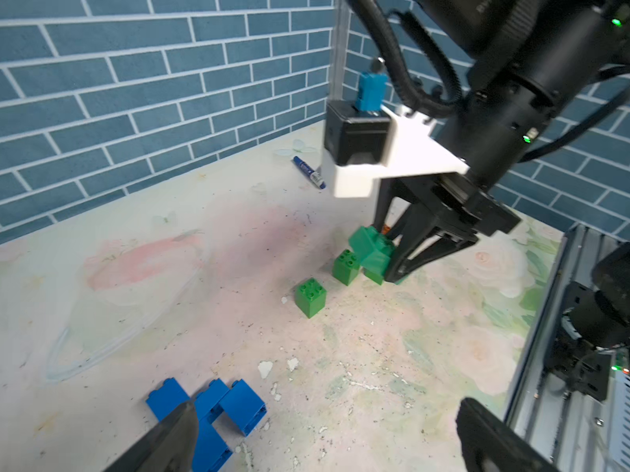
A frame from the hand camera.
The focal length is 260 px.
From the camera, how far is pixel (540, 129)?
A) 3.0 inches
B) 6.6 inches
B

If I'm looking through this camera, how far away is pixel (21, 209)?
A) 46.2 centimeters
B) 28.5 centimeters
A

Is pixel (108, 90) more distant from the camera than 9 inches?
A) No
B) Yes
B

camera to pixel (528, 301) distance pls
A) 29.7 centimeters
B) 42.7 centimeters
B

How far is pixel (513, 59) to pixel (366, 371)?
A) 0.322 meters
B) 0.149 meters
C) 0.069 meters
A

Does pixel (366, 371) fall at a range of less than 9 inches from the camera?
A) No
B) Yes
A

